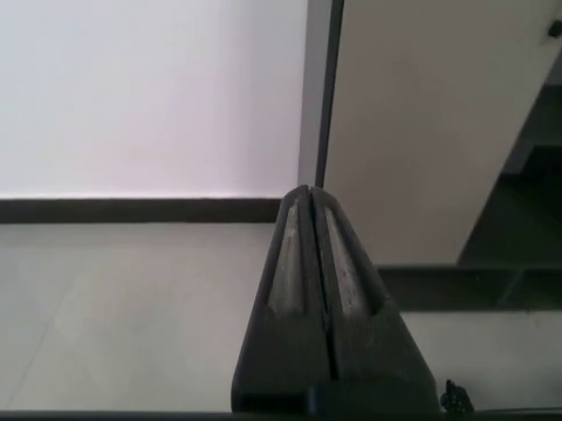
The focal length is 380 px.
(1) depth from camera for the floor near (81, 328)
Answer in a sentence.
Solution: From the lens, the floor near (81, 328) is about 51.7 centimeters away.
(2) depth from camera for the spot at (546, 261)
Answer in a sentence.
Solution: From the lens, the spot at (546, 261) is about 47.6 centimeters away.
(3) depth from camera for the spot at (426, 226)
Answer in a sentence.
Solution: From the lens, the spot at (426, 226) is about 43.1 centimeters away.
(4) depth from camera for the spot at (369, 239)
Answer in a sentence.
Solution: From the lens, the spot at (369, 239) is about 44.7 centimeters away.
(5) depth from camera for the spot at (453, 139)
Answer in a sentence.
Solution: From the lens, the spot at (453, 139) is about 35.6 centimeters away.
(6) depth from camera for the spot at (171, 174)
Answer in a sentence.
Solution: From the lens, the spot at (171, 174) is about 62.5 centimeters away.
